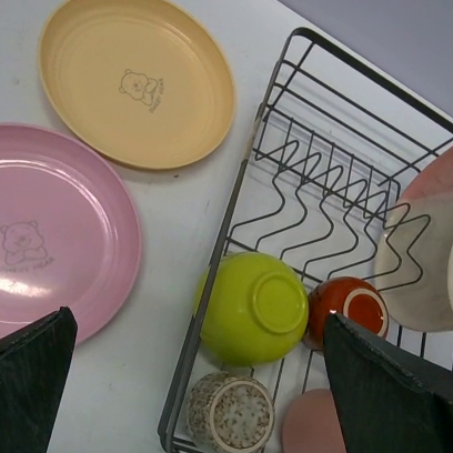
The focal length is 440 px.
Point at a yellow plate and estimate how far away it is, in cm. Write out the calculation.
Position in the image: (136, 77)
Edge pixels: (43, 84), (233, 84)
Size in pixels = 233 - 43 = 190 px
Real size ≈ 19.9 cm
Depth = focal length × real size / size in pixels = 440 × 19.9 / 190 = 46.1 cm
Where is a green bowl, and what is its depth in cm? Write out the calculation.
Position in the image: (254, 324)
Edge pixels: (244, 365), (272, 257)
Size in pixels = √((272 - 244)² + (365 - 257)²) = 112 px
Real size ≈ 9.9 cm
Depth = focal length × real size / size in pixels = 440 × 9.9 / 112 = 38.9 cm
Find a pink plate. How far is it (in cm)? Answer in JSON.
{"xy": [8, 224], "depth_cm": 37.1}
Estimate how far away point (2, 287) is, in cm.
36.0
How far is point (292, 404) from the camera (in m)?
0.421
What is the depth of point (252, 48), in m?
0.529
